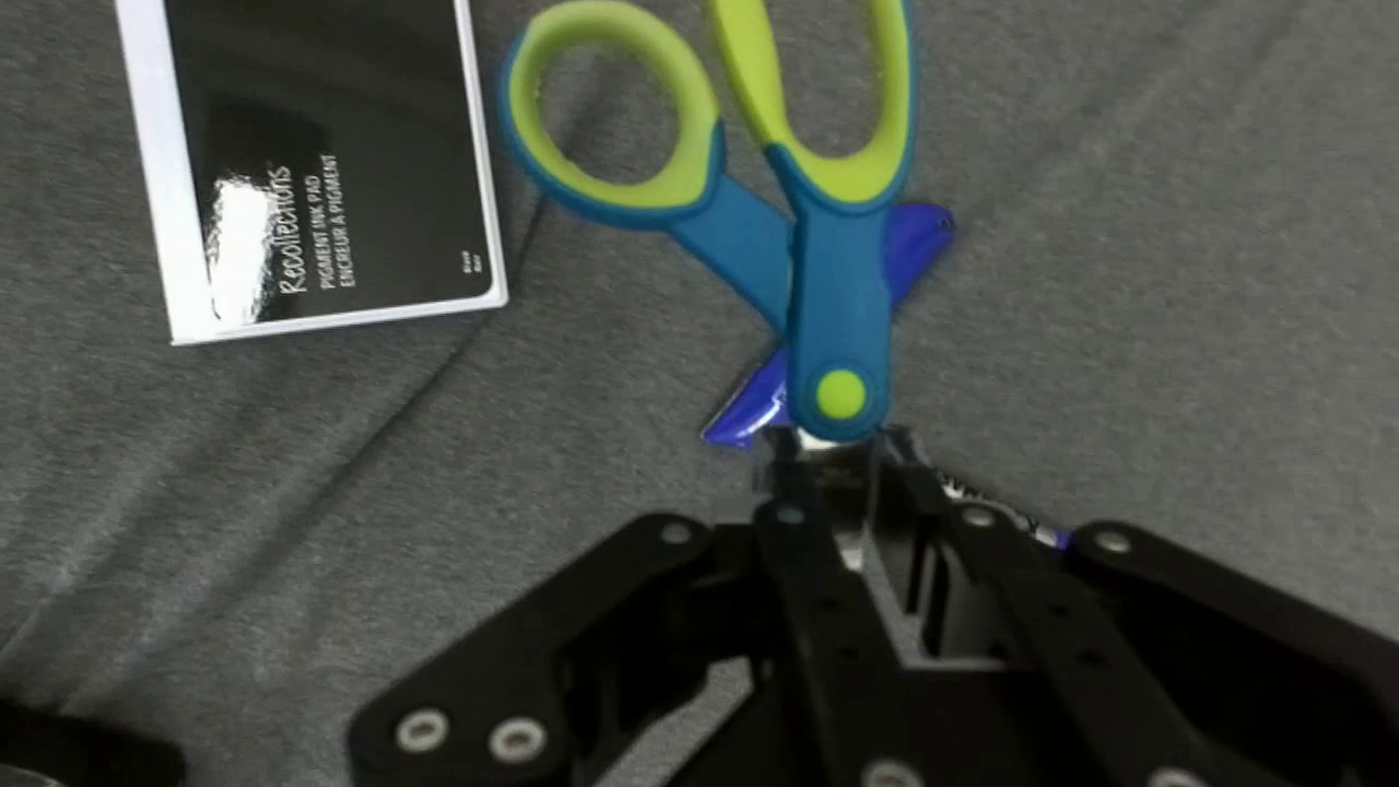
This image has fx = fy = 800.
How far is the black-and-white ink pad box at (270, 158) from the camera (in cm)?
28.8
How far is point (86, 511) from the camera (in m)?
0.303
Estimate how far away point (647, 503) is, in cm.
33.7
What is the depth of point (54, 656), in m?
0.303
